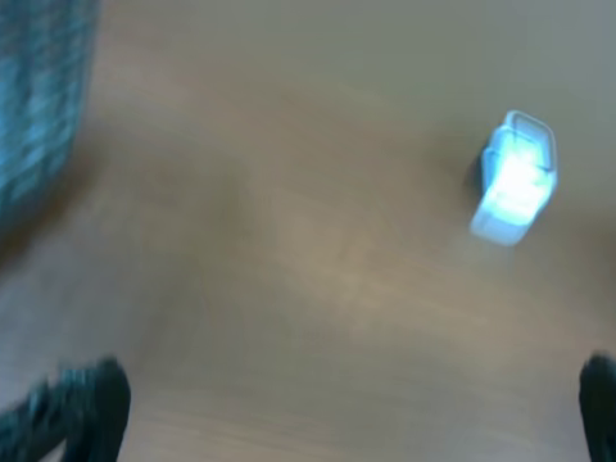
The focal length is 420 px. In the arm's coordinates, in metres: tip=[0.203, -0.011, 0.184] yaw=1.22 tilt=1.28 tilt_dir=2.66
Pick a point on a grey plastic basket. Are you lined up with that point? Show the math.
Grey plastic basket: at (22, 39)
Going straight down, the gripper lands: below the picture
Error right in the picture ≈ -0.169 m
Error up in the picture ≈ 0.180 m
Picture right, in the arm's axes = (cos(yaw), sin(yaw)) = (cos(1.22), sin(1.22)) = (0.344, 0.939)
Picture up, in the arm's axes = (-sin(yaw), cos(yaw)) = (-0.939, 0.344)
Move = error right · picture right + error up · picture up = -0.169 · (0.344, 0.939) + 0.180 · (-0.939, 0.344) = (-0.227, -0.097) m
Goal = tip + move = (0.203, -0.011) + (-0.227, -0.097) = (-0.024, -0.108) m
Distance to move = √((-0.227)² + (-0.097)²) = 0.247 m
Lined up (within 0.02 m)? 0.247 ≥ 0.02, so no
